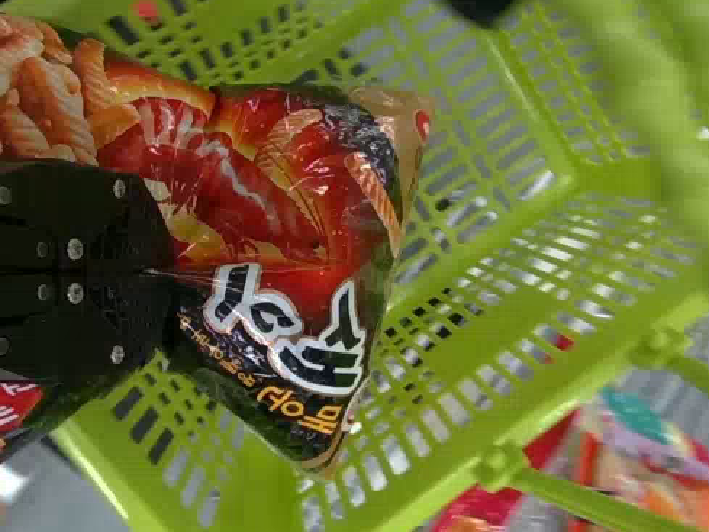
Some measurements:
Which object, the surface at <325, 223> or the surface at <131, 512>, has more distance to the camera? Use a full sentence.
For the surface at <325, 223> versus the surface at <131, 512>, the deeper object is the surface at <131, 512>.
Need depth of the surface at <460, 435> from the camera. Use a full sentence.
In camera coordinates, the surface at <460, 435> has a depth of 25 cm.
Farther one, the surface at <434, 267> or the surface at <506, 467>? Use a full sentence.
Comparing how far the surface at <434, 267> and the surface at <506, 467> are from the camera, the farther is the surface at <434, 267>.
